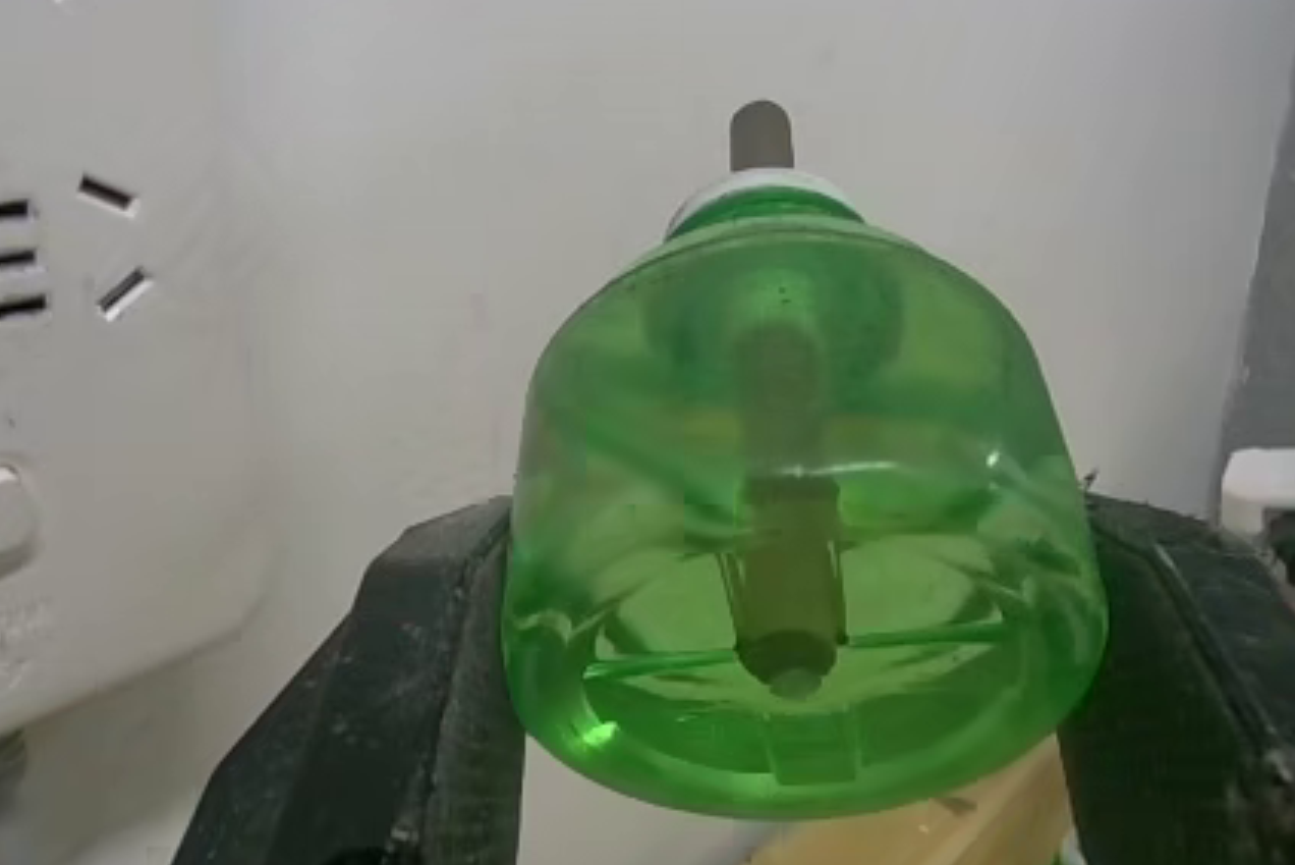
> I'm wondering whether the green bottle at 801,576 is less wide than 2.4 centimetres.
No.
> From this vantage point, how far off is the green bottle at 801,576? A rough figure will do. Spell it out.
Eight centimetres.
